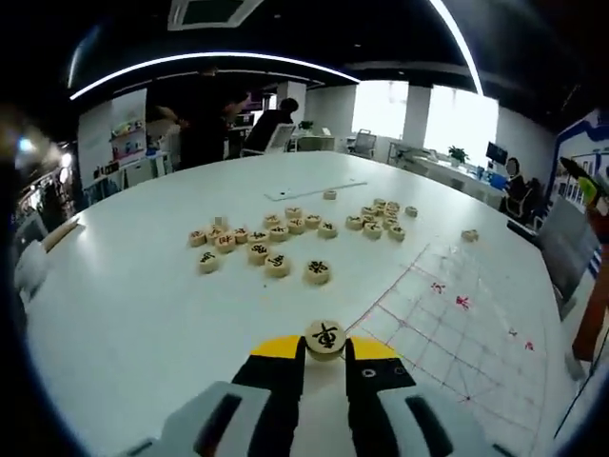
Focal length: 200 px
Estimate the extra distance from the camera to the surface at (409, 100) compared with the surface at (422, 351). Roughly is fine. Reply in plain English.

The distance from the camera to the surface at (409, 100) exceeds that to the surface at (422, 351) by 344 centimetres.

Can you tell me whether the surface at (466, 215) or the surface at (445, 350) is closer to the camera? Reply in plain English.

Between the surface at (466, 215) and the surface at (445, 350), the one closer to the camera is the surface at (445, 350).

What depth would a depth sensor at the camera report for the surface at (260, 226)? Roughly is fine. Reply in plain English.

Along the camera's viewing axis, the surface at (260, 226) is 29 centimetres out.

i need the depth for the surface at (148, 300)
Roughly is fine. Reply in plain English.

The camera is separated from the surface at (148, 300) by 15 centimetres.

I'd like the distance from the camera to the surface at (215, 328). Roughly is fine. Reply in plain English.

In this image, the depth of the surface at (215, 328) is roughly 14 centimetres.

